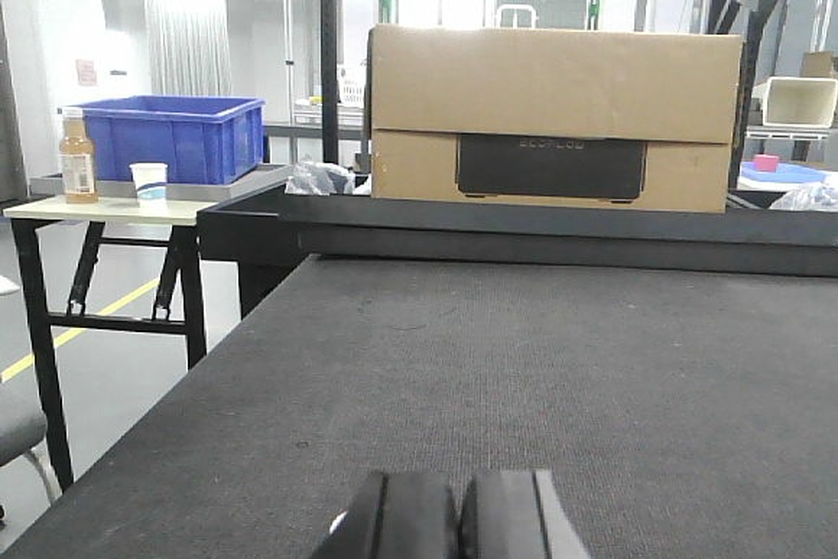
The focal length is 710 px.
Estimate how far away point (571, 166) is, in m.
0.85
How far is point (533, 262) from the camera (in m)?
0.89
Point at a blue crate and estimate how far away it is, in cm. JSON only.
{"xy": [207, 137], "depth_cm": 159.3}
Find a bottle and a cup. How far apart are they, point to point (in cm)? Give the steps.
Bottle: at (78, 169), depth ≈ 159.5 cm
Cup: at (149, 176), depth ≈ 158.1 cm
Difference in the image plane ≈ 16.3 cm
Depth difference = 159.5 - 158.1 = 1.4 cm
Total distance = √(difference in the image plane² + depth difference²) = √(16.3² + 1.4²) = 16.4 cm
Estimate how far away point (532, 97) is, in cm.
94.9
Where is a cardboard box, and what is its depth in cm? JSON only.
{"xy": [512, 116], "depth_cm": 94.3}
